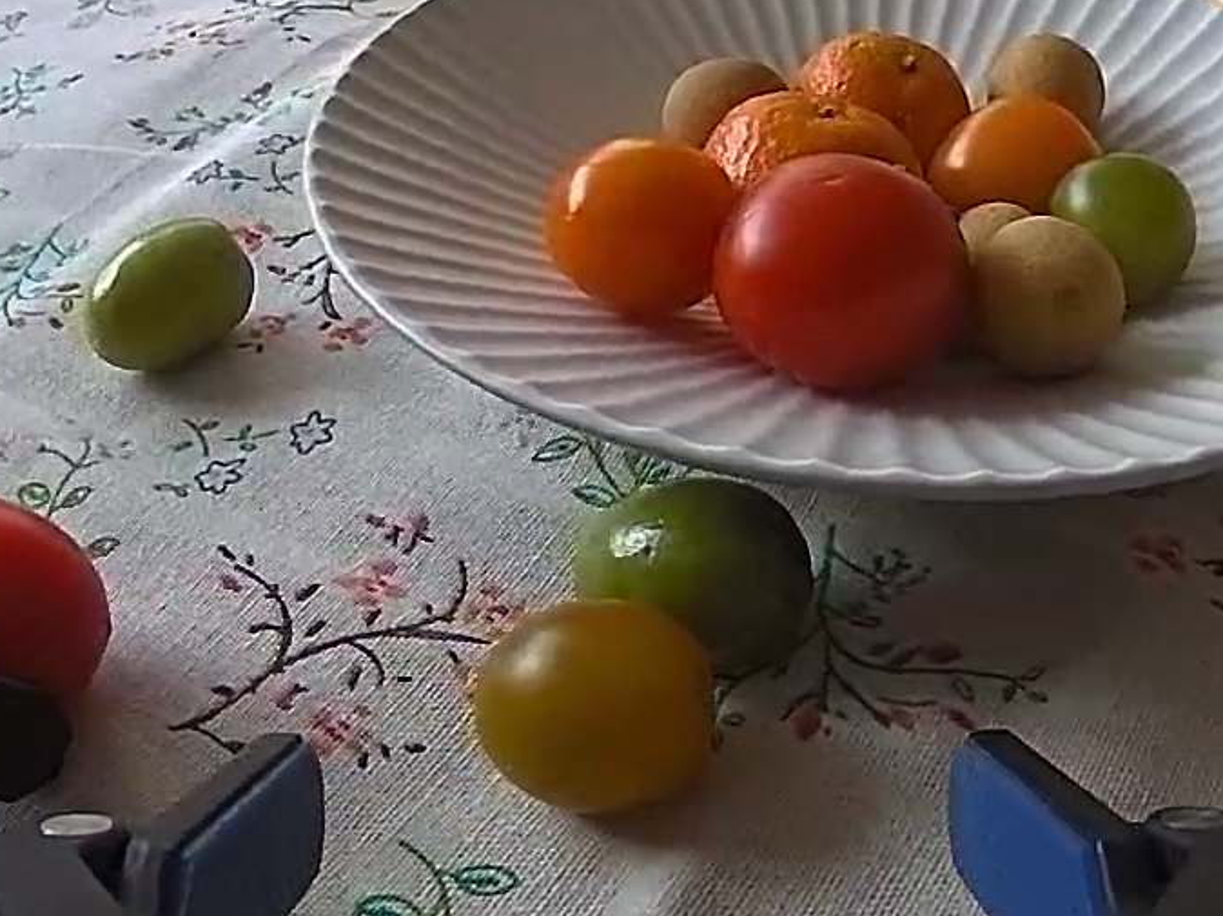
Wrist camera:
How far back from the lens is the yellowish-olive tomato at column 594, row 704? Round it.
about 16 cm
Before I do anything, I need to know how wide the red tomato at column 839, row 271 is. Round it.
about 4 cm
